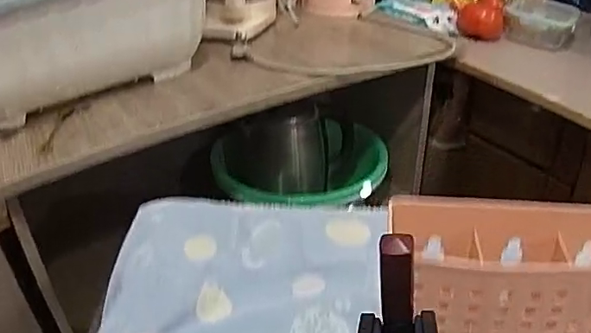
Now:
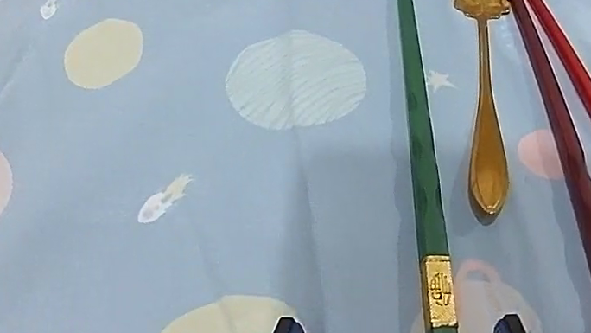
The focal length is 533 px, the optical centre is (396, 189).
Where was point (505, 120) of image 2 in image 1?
out of view
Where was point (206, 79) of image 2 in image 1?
out of view
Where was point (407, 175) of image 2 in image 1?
out of view
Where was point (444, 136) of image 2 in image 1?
out of view
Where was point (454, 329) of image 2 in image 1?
out of view
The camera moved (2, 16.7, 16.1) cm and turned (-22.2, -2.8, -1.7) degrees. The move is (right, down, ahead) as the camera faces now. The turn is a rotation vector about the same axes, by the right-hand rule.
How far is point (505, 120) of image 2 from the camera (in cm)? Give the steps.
Same point in image 1: out of view, so can't triangulate
Estimated depth ≈ 17.4 cm
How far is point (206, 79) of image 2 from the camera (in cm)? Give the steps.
Same point in image 1: out of view, so can't triangulate
Estimated depth ≈ 17.6 cm
